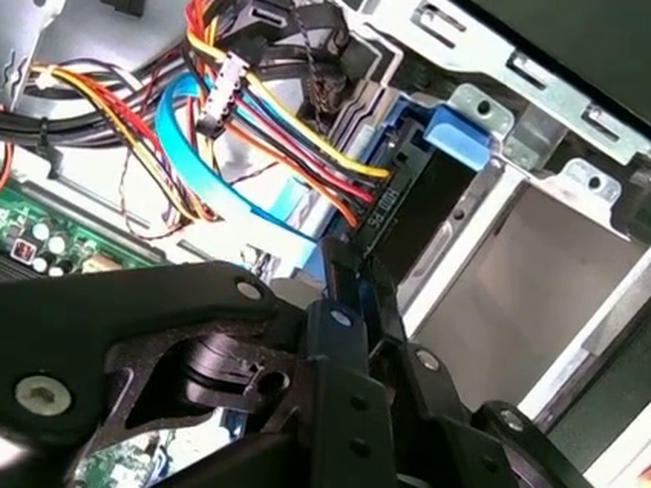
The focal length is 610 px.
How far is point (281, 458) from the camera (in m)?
0.087
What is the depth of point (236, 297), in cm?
10.9
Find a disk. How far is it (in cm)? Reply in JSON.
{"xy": [412, 205], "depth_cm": 16.3}
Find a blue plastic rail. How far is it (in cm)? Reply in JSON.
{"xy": [452, 130], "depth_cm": 14.7}
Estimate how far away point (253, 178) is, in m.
0.302
